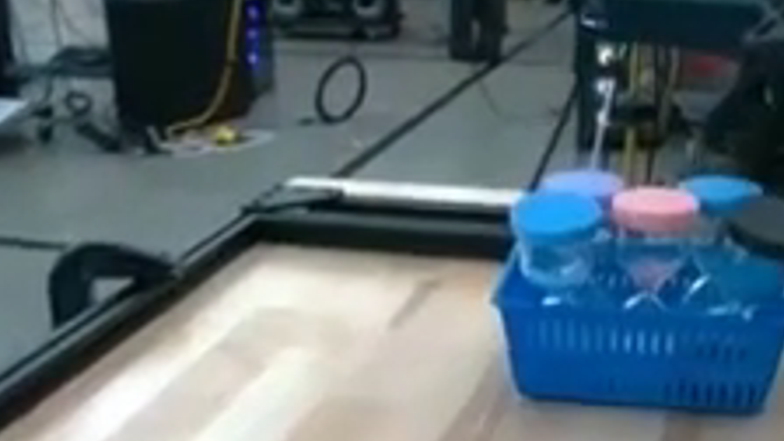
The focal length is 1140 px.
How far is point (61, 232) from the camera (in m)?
3.432
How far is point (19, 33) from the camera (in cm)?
481.4
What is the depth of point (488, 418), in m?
0.574
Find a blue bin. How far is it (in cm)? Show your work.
Position in the image: (652, 358)
Edge pixels: (504, 329), (782, 363)
Size in the image = sqrt((782 - 504)**2 + (363 - 329)**2) = 280 px
Actual size ~ 13.8 cm
Depth = focal length * actual size / size in the image = 1140 * 13.8 / 280 = 56.2 cm
